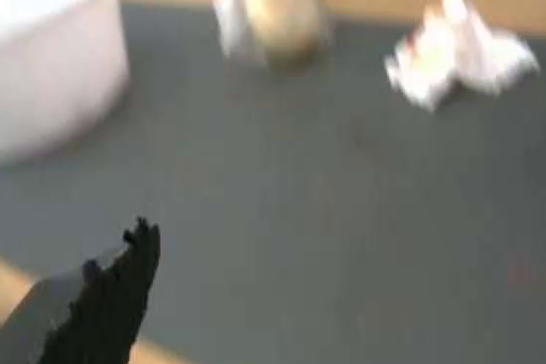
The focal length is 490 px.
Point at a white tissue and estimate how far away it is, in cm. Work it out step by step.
Pixel: (454, 46)
Opposite edges: (422, 105), (489, 29)
Span in the image = √((489 − 422)² + (105 − 29)²) = 101 px
Actual span ≈ 9.2 cm
Distance = focal length × actual span ÷ span in the image = 490 × 9.2 ÷ 101 = 44.6 cm
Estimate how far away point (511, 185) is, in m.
0.33
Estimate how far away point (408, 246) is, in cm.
30.9
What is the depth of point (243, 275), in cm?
31.1
